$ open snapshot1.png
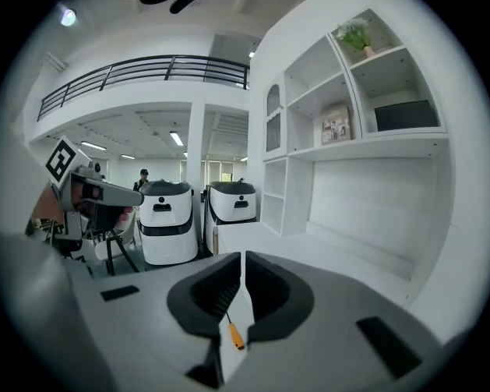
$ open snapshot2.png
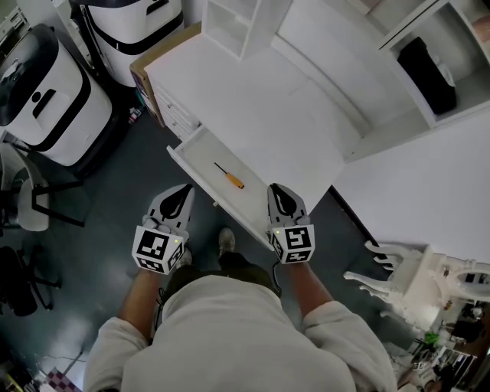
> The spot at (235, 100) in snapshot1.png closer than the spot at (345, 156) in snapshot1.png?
no
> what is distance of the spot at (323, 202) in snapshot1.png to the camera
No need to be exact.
0.7m
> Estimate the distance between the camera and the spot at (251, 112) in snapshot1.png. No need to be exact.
1.6m
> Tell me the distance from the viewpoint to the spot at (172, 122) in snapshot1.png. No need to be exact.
2.4m
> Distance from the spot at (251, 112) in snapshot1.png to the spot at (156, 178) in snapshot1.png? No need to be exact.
5.5m
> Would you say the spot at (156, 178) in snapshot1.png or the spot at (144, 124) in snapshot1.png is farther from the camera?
the spot at (156, 178) in snapshot1.png
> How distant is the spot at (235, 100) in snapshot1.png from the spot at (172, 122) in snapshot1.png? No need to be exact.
1.8m
